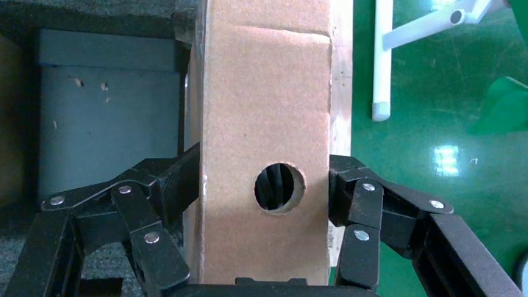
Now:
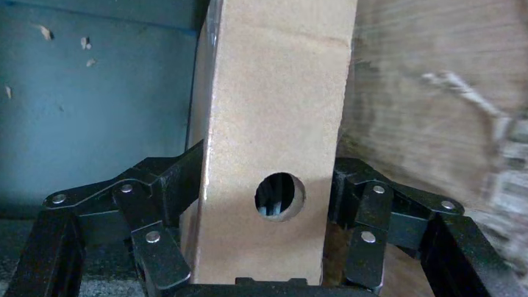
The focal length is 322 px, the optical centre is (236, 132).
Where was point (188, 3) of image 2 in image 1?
[172, 54]
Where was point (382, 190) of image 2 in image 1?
on the gripper
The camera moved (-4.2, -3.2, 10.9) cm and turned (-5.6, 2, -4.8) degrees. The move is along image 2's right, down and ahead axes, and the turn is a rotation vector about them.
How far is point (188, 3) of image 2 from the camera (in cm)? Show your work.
In image 1: (172, 54)
Lens distortion: small
With the camera's turn undone = (172, 54) rotated by (5.6, -2, 4.8) degrees = (166, 13)
Parallax in x = 166 - 188 = -22 px
Pixels from centre = 166 - 236 = -70 px
Depth = (focal length × move right - pixels from centre × move ahead) / parallax = (322 × (-4.2) - (-70) × 10.9) / (-22) = (-1352.4 - (-763)) / (-22) = -589.4 / (-22) = 26.8 cm
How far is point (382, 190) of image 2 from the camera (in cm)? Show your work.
In image 1: it moves with the camera, so can't triangulate
Depth by eye ≈ 11.1 cm
